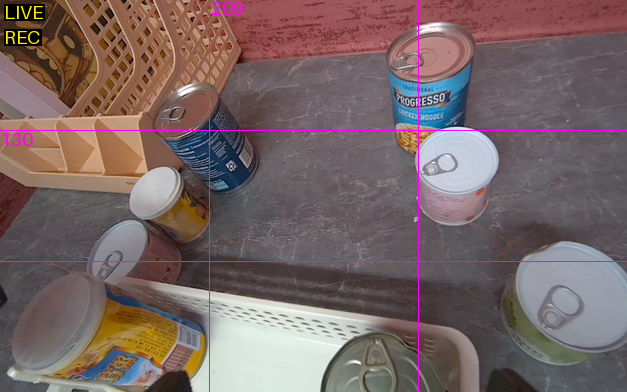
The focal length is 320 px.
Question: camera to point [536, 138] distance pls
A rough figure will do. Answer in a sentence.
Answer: Point [536, 138] lies at roughly 14 inches from the camera.

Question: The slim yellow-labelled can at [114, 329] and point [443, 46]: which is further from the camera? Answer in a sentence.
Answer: Measured from the camera, the farther of the slim yellow-labelled can at [114, 329] and point [443, 46] is point [443, 46].

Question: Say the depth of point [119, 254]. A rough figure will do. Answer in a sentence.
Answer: Measured from the camera, point [119, 254] is 15 inches away.

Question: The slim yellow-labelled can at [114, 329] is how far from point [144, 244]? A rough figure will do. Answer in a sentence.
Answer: The segment joining point [144, 244] and the slim yellow-labelled can at [114, 329] has a length of 5 inches.

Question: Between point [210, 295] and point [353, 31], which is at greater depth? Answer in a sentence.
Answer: Of the two, point [210, 295] and point [353, 31], the farther is point [353, 31].

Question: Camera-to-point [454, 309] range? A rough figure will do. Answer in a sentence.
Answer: Point [454, 309] appears at a camera distance of 11 inches.

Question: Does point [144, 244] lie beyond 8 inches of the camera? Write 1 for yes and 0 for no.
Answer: 1

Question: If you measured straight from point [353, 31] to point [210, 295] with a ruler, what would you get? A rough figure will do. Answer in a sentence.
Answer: The distance of point [353, 31] from point [210, 295] is about 18 inches.

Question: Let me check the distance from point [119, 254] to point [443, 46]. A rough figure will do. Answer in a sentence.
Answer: Point [119, 254] and point [443, 46] are 16 inches apart.

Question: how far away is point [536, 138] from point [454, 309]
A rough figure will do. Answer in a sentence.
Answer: The distance separating point [454, 309] and point [536, 138] is roughly 8 inches.

